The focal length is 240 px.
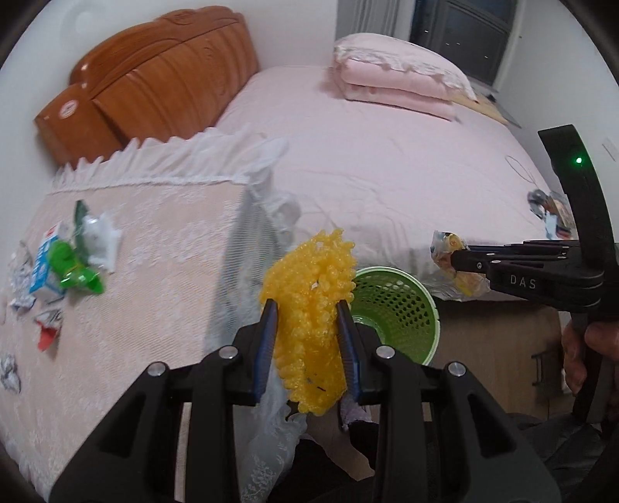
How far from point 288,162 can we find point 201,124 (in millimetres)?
414

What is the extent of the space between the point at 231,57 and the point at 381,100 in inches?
32.04

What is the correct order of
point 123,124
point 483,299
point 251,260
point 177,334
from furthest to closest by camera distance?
point 483,299 → point 123,124 → point 251,260 → point 177,334

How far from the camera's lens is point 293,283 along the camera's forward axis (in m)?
0.122

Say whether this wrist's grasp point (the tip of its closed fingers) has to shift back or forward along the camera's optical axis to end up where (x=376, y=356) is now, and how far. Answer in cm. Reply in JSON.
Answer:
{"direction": "back", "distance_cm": 5.6}

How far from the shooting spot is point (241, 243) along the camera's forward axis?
24.7 cm

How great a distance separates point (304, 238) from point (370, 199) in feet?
0.762

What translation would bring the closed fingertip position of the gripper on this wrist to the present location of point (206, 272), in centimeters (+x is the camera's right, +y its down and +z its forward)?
(-9.1, -1.6, 7.6)

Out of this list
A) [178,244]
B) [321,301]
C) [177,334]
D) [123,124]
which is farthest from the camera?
[123,124]

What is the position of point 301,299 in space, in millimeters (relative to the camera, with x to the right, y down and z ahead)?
(-2, 23, 114)

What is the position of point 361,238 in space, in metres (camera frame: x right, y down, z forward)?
(0.149, -0.038, 0.623)

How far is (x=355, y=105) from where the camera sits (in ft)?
3.297

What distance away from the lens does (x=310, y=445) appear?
2.095ft

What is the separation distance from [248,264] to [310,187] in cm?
48.3

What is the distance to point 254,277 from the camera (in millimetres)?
283

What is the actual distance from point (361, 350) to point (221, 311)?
157mm

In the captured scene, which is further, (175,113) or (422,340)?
(175,113)

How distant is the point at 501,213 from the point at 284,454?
1.033 meters

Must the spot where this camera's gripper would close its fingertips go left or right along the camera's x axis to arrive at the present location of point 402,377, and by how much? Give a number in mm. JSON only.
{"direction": "right", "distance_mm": 31}

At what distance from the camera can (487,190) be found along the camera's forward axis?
73.0 centimetres

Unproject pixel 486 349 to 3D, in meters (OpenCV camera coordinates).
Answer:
(0.930, 0.496, 0.879)

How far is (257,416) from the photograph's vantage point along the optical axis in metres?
0.299

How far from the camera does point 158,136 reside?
553mm

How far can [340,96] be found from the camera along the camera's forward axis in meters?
1.056

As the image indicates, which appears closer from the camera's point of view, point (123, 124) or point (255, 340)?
point (255, 340)

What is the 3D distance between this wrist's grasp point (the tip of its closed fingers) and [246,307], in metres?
0.148

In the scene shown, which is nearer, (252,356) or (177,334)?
(252,356)
